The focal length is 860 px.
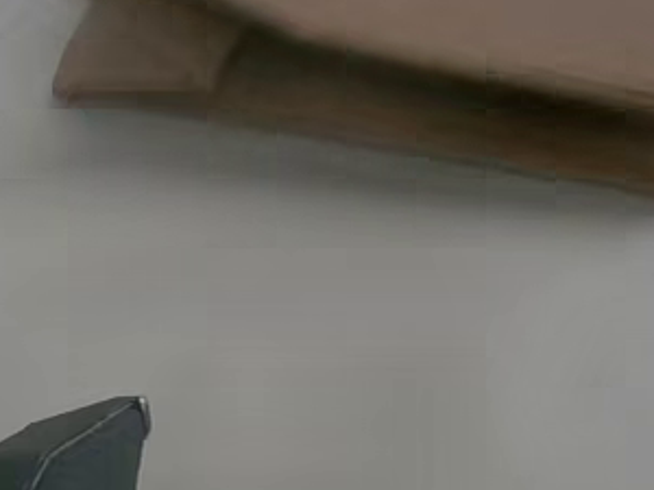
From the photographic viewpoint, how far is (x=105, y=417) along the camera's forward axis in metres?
0.087

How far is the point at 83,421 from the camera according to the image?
3.37 inches

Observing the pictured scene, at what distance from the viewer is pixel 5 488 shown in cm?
6.7

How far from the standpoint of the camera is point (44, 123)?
0.189 m
